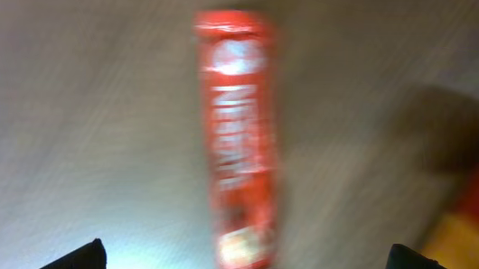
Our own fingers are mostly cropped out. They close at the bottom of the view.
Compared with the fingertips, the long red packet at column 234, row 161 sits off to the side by 0.2 inches left.
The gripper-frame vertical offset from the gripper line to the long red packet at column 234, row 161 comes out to 0.3 inches up.
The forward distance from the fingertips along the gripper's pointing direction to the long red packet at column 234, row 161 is 2.1 inches.
